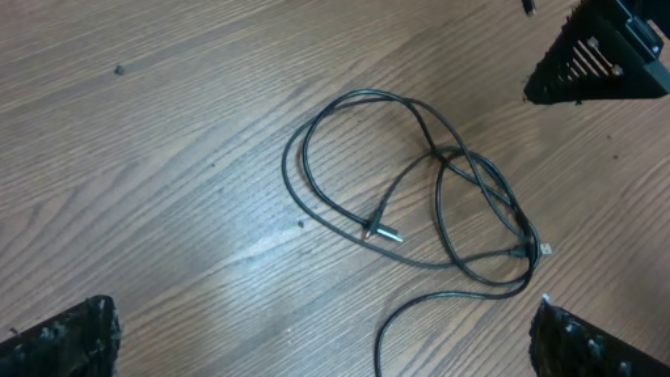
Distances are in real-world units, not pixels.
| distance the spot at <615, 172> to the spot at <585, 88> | 32.7 cm |
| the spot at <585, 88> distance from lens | 25.8 cm |
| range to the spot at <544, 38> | 53.7 cm |
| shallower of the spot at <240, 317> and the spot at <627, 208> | The spot at <240, 317> |
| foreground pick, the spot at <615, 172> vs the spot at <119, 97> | The spot at <119, 97> |
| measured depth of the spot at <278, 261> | 40.3 cm |
